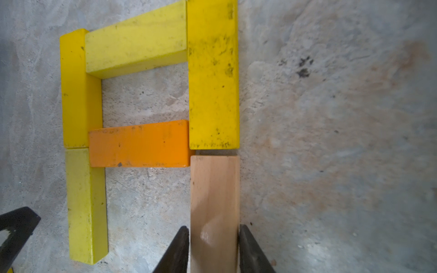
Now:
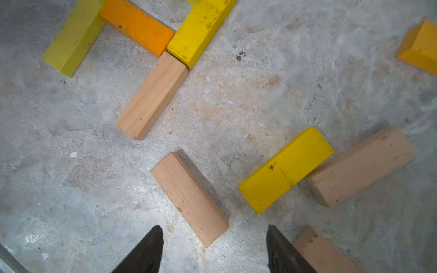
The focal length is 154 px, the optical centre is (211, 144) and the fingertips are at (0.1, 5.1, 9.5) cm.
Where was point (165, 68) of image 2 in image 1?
[209, 180]
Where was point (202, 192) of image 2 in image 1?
out of view
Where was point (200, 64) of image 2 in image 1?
[248, 129]
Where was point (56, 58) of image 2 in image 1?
[82, 251]
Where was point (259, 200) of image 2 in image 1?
out of view
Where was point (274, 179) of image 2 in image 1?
out of view
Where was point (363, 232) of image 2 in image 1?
out of view
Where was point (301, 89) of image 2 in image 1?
out of view
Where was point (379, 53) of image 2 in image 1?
out of view
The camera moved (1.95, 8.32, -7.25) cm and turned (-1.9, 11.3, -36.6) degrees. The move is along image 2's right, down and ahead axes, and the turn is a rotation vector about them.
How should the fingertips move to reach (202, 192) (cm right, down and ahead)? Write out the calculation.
Same point in image 1: out of view, so can't triangulate
Estimated depth ≈ 15.1 cm
Right of the camera ≈ -0.9 cm
Down from the camera ≈ 4.4 cm
From the fingertips = (right, down, depth) - fingertips = (-0.9, 4.4, 15.1) - (0.1, 5.1, 9.5) = (-1.0, -0.7, 5.6) cm
If I closed now, would that point be between the fingertips? no
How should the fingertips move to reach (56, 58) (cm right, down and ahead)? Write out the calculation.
Same point in image 1: (82, 251)
Lens distortion: small
With the camera's turn undone = (82, 251) rotated by (1.9, -11.3, 36.6) degrees = (-29, 139)
Disparity in x = -29 - 56 = -85 px
Pixels from centre = -29 - 211 = -240 px
Depth = (focal length · move right - pixels from centre · move ahead) / disparity = (154 · 1.95 - (-240) · (-7.25)) / (-85) = (300.3 - 1740) / (-85) = -1439.7 / (-85) = 16.9 cm
Right of the camera ≈ -17.1 cm
Down from the camera ≈ -8.8 cm
From the fingertips = (right, down, depth) - fingertips = (-17.1, -8.8, 16.9) - (0.1, 5.1, 9.5) = (-17.2, -13.9, 7.4) cm
If I closed now, would that point be between the fingertips? no
